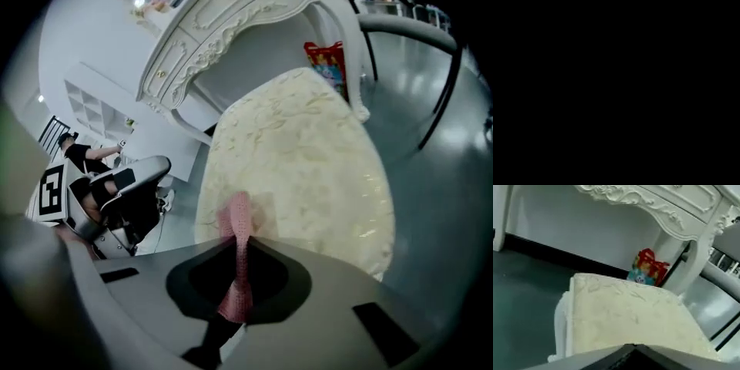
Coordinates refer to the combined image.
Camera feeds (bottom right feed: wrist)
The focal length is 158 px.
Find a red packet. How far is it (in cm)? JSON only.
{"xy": [652, 269], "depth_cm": 86.2}
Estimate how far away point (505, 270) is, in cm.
70.6
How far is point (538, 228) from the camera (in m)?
0.84
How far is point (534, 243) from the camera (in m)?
0.87
